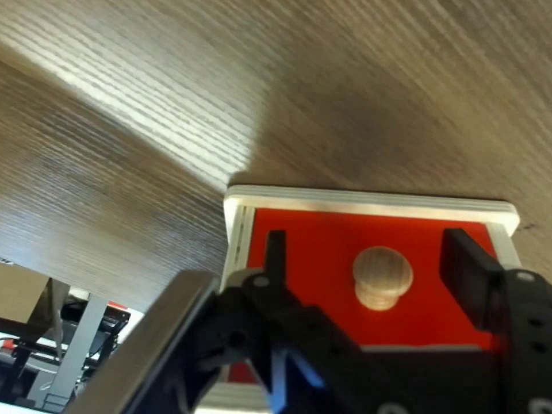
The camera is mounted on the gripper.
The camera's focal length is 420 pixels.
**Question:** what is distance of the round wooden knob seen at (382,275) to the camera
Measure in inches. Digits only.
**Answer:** 6.8

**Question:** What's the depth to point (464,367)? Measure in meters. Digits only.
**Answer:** 0.088

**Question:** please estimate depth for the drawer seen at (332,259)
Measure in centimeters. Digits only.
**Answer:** 19.8

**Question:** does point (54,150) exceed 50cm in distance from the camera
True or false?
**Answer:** False.

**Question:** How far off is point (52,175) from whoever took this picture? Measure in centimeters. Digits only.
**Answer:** 23.8

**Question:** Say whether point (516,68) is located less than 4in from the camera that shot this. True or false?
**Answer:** False.

